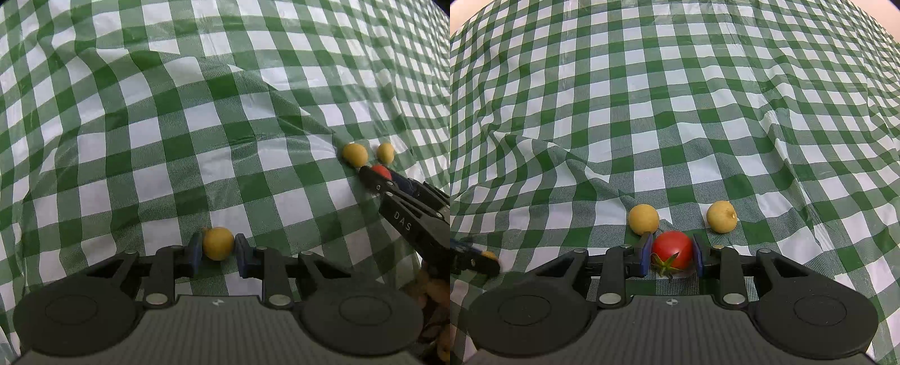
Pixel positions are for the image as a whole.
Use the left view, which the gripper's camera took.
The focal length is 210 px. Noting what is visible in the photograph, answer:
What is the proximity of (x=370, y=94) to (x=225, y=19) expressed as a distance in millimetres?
239

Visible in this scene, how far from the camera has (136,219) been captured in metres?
0.170

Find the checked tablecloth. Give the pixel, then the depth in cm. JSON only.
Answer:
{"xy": [196, 120], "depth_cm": 20.3}

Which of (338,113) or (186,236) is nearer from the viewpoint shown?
(186,236)

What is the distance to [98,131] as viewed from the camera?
0.641 ft

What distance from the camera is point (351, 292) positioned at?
55 millimetres

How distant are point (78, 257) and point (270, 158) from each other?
0.672ft

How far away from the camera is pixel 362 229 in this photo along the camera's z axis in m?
0.174

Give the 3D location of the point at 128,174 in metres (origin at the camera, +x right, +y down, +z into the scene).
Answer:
(-0.086, -0.012, 0.183)

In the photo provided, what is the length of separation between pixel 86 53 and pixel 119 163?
14.3 cm

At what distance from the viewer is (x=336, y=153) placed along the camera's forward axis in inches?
8.13

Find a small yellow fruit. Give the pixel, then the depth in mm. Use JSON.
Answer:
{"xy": [217, 242], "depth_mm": 139}

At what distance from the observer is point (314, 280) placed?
0.221 ft

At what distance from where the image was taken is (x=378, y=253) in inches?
6.36

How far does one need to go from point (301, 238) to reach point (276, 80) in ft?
0.580

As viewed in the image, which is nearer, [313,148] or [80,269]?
[80,269]

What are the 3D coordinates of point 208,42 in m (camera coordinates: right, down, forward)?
(-0.013, -0.167, 0.200)

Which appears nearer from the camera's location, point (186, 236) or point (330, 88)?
point (186, 236)

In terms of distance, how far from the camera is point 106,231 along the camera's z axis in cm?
16.2
